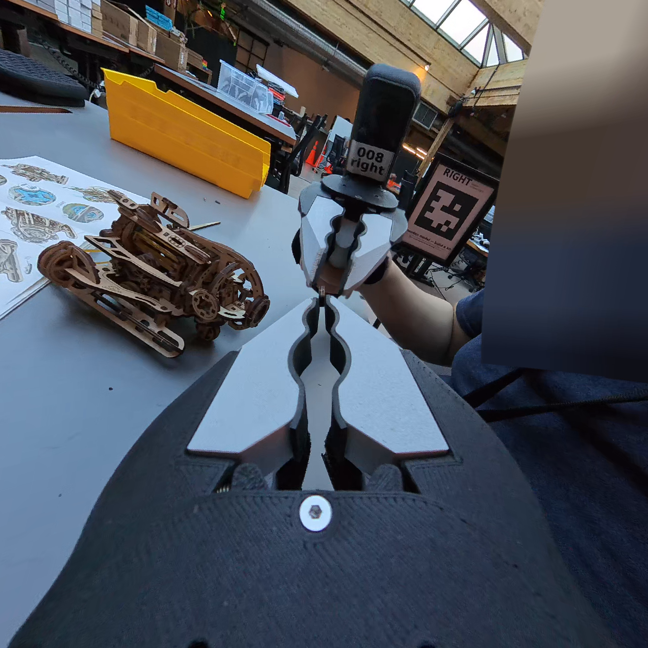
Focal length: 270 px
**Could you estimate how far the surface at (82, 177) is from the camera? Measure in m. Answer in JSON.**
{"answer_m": 0.361}

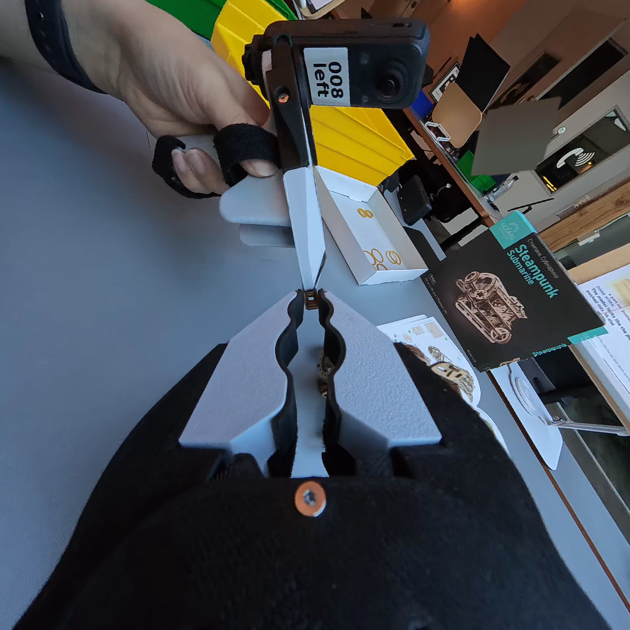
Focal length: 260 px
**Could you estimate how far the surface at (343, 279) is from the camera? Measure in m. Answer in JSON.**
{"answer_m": 0.343}

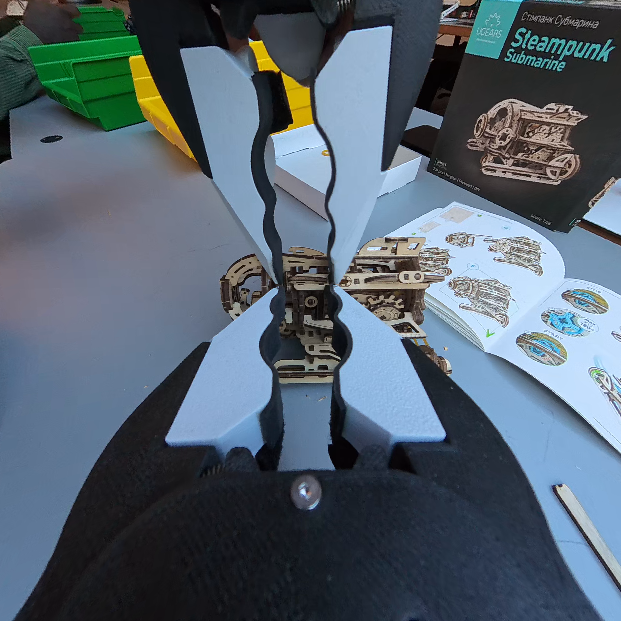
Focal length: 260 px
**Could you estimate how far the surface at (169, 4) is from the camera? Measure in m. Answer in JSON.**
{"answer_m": 0.080}

